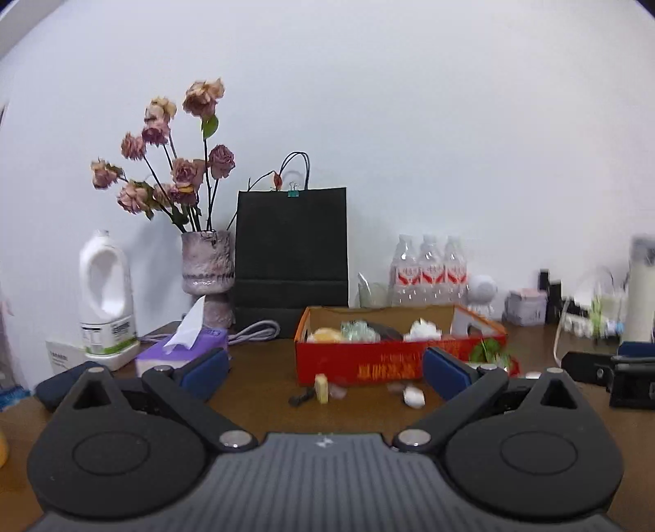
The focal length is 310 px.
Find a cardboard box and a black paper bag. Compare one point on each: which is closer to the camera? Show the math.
Cardboard box: pixel (348, 362), depth ≈ 41.3 cm
Black paper bag: pixel (292, 239), depth ≈ 65.6 cm
Depths: 41.3 < 65.6
Answer: cardboard box
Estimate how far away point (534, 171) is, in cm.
69.9
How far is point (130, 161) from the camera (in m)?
0.762
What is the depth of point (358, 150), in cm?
73.0
